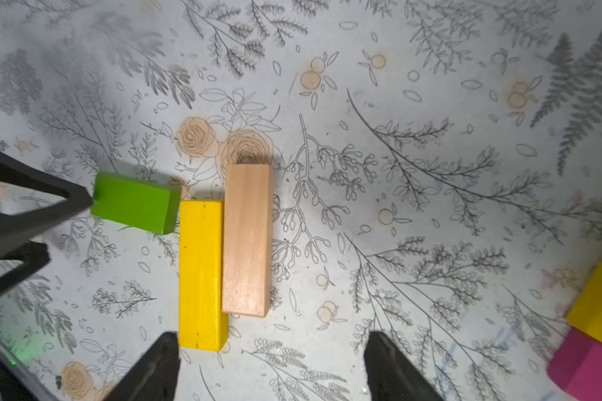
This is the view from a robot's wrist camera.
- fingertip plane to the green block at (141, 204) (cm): 10.8
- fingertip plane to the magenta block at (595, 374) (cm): 2.5
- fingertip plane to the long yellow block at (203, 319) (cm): 6.7
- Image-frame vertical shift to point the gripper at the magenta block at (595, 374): down
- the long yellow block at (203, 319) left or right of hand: left
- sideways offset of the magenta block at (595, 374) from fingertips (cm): right: 15.8
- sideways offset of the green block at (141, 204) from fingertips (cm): left: 9.2
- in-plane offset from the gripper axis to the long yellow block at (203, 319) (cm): left: 4.6 / down: 7.0
